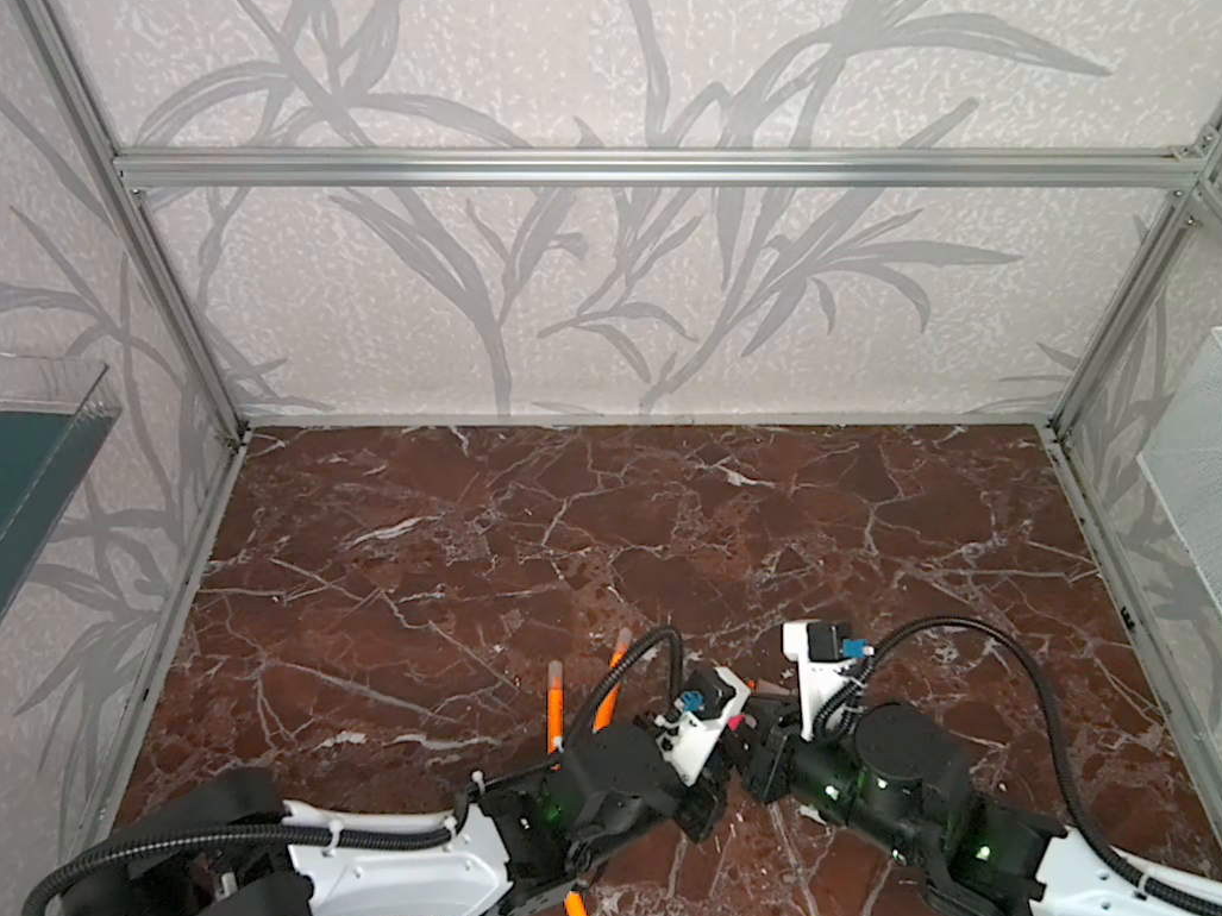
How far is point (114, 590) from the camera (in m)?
1.009
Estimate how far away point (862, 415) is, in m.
1.280
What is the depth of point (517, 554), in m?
1.094
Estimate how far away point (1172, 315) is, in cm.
106.3
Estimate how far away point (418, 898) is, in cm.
55.0
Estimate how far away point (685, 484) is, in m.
1.172
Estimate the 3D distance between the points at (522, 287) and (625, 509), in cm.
31.4
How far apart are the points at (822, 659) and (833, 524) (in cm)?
47.5
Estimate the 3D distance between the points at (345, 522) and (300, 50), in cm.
54.2
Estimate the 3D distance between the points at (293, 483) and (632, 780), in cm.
74.7
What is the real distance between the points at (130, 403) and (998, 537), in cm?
108.1
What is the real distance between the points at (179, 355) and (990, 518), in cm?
107.2
